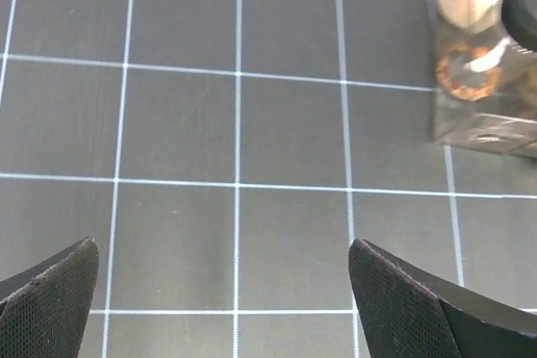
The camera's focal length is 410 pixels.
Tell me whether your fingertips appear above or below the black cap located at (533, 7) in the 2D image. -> Below.
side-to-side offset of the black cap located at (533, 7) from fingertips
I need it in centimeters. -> 23.3 centimeters to the right.
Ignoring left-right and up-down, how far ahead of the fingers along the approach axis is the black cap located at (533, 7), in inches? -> 8.8 inches.
